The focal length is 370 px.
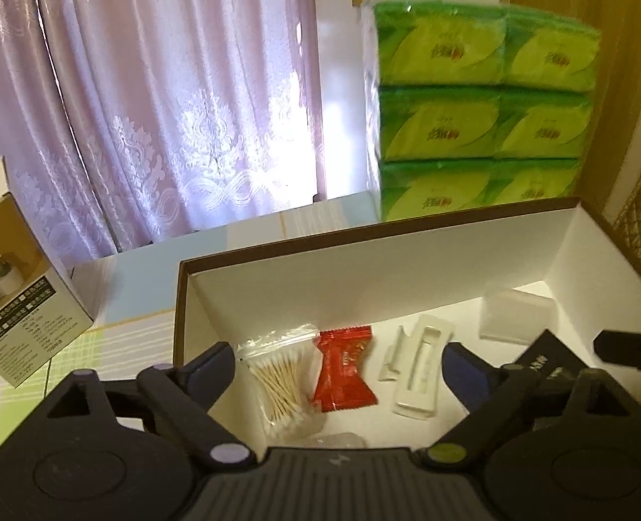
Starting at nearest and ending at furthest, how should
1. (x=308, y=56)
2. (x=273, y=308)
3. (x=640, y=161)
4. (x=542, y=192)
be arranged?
(x=273, y=308) → (x=542, y=192) → (x=640, y=161) → (x=308, y=56)

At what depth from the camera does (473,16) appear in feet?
0.874

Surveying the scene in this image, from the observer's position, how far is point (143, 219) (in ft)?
3.982

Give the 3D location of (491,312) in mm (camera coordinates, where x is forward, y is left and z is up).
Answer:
(330, -165, -51)

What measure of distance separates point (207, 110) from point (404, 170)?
920mm

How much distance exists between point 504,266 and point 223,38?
1.021 metres

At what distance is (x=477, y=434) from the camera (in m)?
0.064

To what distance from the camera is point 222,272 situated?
25.4 centimetres

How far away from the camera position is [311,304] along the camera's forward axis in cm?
29.5

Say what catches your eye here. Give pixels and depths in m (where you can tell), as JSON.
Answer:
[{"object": "white printed carton", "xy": [4, 278]}, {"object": "clear plastic cup", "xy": [515, 314]}, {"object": "red sachet", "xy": [344, 370], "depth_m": 0.279}, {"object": "white plastic insert", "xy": [418, 363], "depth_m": 0.278}]

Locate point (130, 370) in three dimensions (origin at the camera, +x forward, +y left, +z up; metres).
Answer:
(0.313, 0.184, -0.106)

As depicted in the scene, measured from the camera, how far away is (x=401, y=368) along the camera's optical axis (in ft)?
0.901

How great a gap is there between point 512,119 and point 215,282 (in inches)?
13.19

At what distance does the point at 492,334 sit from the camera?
31.4 centimetres

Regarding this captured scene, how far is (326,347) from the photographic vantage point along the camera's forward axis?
0.294m

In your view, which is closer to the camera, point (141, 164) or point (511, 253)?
point (511, 253)

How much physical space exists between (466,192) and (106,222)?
1.179 metres

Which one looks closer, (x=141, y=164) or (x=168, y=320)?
(x=168, y=320)
